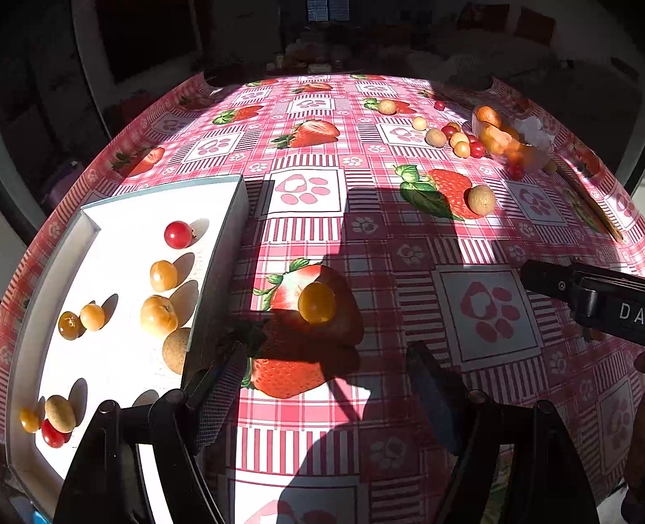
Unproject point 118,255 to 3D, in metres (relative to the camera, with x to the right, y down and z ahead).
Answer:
(-0.183, -0.009, 0.178)

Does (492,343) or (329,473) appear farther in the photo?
(492,343)

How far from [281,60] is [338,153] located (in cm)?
182.4

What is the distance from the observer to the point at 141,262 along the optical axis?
6.74 inches

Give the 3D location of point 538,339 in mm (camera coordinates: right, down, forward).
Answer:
(144, 49, 120)

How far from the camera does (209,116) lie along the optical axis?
386mm

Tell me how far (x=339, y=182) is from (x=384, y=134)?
4.83 inches

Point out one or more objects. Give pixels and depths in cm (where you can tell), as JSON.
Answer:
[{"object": "yellow tomato", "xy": [317, 303], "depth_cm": 13.2}, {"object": "brown longan", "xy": [176, 350], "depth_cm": 10.9}, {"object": "red cherry tomato", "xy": [178, 234], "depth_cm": 16.6}, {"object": "white tray", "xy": [52, 258]}]

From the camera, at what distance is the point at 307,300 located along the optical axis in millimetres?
133

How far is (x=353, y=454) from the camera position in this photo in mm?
96

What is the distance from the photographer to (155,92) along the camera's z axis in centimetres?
175.3

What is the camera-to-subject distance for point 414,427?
4.02 inches

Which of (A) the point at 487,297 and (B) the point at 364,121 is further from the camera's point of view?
(B) the point at 364,121

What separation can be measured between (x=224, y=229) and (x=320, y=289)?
0.068 meters

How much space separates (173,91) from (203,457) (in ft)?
1.866

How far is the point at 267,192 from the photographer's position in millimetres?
217

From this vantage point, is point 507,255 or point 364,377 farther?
point 507,255

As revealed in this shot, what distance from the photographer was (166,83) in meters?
1.878
